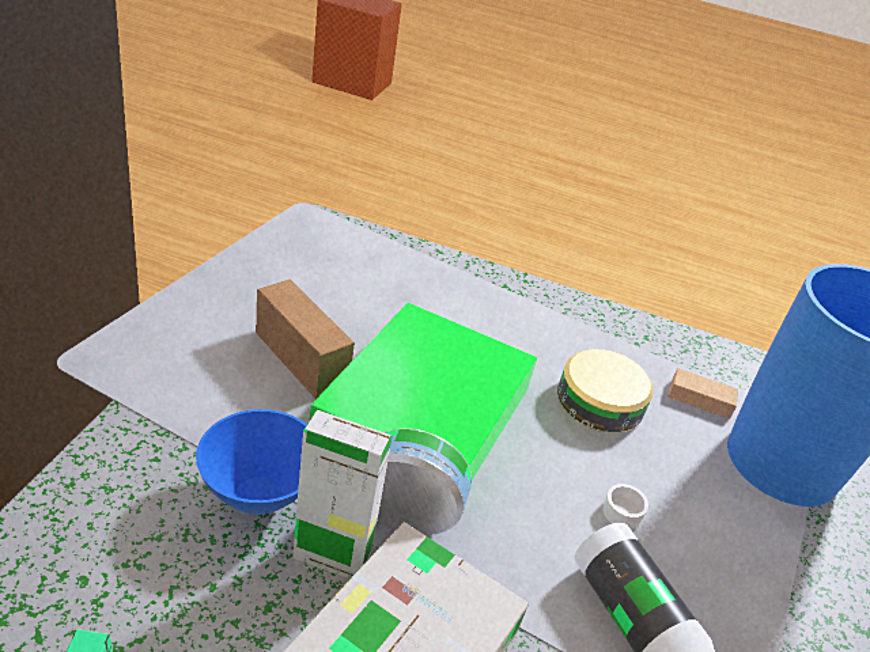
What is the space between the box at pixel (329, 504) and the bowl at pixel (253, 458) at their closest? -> 0.5 cm
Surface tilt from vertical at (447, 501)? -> 1 degree
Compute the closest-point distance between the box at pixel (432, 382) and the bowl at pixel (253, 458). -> 2.5 cm
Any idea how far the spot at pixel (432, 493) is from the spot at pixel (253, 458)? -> 15.3 cm
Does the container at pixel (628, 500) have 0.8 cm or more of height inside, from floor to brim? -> Yes
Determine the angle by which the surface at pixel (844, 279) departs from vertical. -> 0 degrees
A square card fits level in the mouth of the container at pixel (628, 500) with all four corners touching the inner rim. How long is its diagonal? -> 2.9 cm
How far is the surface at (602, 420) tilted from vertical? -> 0 degrees
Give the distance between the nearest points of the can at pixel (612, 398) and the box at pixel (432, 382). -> 2.8 cm
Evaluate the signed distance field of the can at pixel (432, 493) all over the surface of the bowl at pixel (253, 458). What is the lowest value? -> 2.6 cm
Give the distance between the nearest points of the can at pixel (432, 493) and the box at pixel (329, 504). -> 2.8 cm
